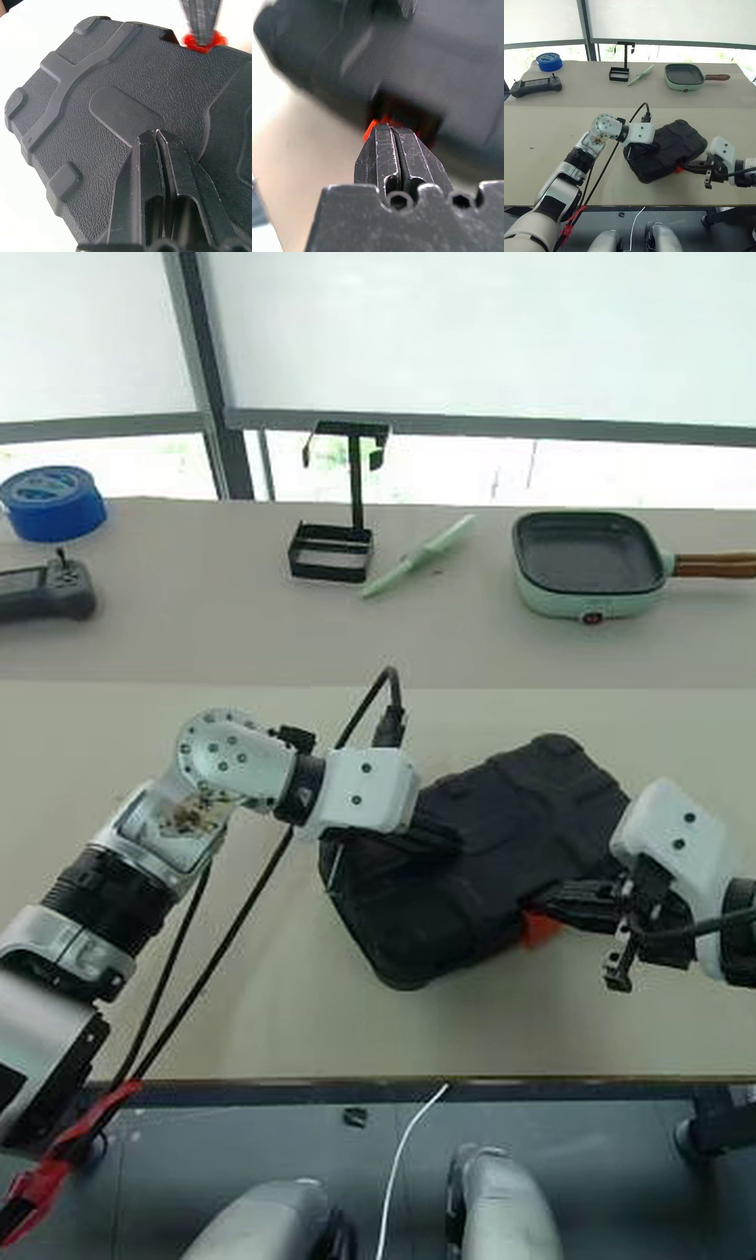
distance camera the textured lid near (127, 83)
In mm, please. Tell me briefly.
Estimated at 133 mm.

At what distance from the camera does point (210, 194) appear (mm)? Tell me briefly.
That's 61 mm.

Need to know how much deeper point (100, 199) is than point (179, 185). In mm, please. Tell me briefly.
My estimate is 45 mm.

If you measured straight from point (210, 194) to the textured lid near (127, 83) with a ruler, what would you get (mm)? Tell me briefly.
Looks like 90 mm.

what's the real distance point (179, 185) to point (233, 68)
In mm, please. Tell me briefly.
79 mm

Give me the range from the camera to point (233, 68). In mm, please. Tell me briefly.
Point (233, 68) sits about 106 mm away.

